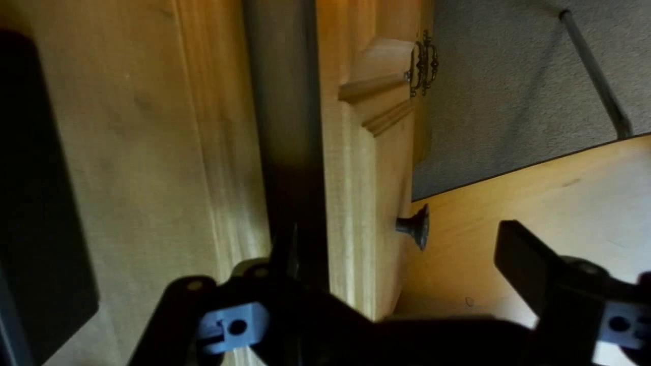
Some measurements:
In three-dimensional space, how far apart are the spot at pixel (249,249) and the spot at pixel (46,180)?
Roughly 10.1 cm.
What is the direct line distance between the spot at pixel (452,181) and the spot at pixel (26,185)?
81.6 cm
Compare the depth of the spot at pixel (26,185) and the spot at pixel (499,283); which is closer to the camera?
The spot at pixel (26,185) is nearer the lens.
Estimate depth: the spot at pixel (249,249).
The camera is 17.0 cm from the spot at pixel (249,249).
Tell me whether the spot at pixel (461,153) is closer to the camera than the spot at pixel (181,155). (yes/no)
No
